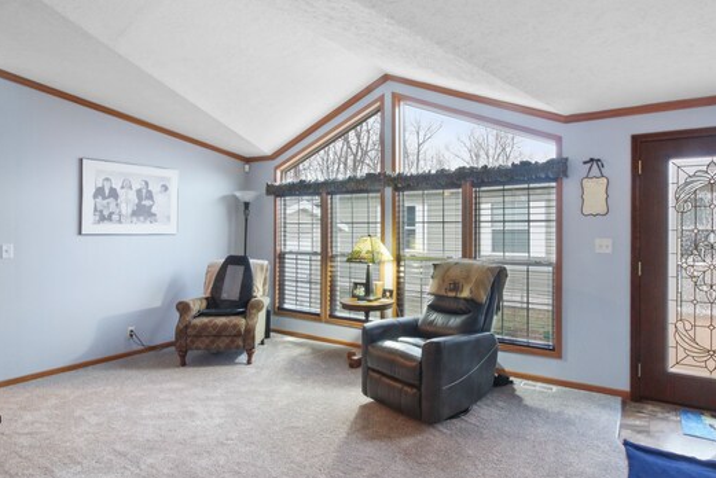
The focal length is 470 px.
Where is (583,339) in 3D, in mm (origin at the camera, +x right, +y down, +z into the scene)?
(1844, 827, 3669)

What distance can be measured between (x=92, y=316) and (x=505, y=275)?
3.87m

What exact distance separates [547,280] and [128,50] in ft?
12.4

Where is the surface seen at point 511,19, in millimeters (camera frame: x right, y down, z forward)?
(839, -1188, 2507)

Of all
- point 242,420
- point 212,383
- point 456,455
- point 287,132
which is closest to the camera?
point 456,455

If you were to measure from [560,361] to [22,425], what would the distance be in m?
3.95

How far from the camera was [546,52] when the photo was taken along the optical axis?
110 inches

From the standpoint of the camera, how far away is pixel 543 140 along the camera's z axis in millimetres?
3962

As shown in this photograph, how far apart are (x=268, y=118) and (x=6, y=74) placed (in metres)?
2.18

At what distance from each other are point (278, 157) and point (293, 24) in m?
2.30

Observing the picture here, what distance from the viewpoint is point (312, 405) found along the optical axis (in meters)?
3.47

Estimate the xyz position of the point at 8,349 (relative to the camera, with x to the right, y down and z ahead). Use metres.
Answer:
(-2.90, 0.93, 4.09)

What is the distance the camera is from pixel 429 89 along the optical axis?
4.61 m

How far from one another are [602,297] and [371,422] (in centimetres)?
206

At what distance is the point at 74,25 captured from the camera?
324 cm

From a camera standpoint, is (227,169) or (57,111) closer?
(57,111)

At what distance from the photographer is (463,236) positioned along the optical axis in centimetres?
432

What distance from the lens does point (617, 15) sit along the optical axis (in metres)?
2.28

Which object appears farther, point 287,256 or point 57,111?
point 287,256

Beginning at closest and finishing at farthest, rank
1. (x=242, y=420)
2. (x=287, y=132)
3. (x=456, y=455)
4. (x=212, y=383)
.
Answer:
(x=456, y=455)
(x=242, y=420)
(x=212, y=383)
(x=287, y=132)

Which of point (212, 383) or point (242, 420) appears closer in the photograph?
point (242, 420)

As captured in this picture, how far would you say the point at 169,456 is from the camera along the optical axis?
272cm

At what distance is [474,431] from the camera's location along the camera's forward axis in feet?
9.65
